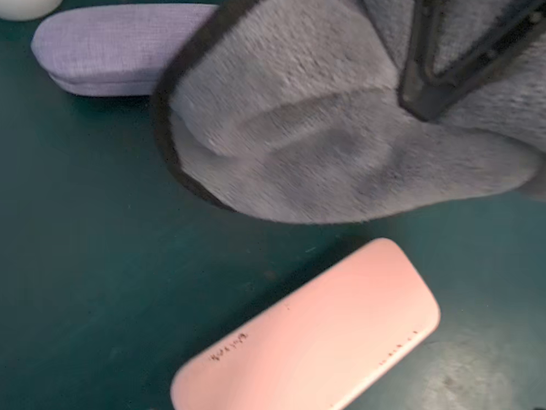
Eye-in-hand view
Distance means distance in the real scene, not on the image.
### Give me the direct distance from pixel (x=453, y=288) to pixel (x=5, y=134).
329 millimeters.

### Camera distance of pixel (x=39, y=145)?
288 millimeters.

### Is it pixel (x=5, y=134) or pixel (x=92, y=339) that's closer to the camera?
Pixel (x=92, y=339).

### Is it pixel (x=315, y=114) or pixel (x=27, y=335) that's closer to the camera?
Pixel (x=315, y=114).

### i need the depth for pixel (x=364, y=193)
141 millimeters.

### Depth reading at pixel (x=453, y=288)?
256 millimeters.

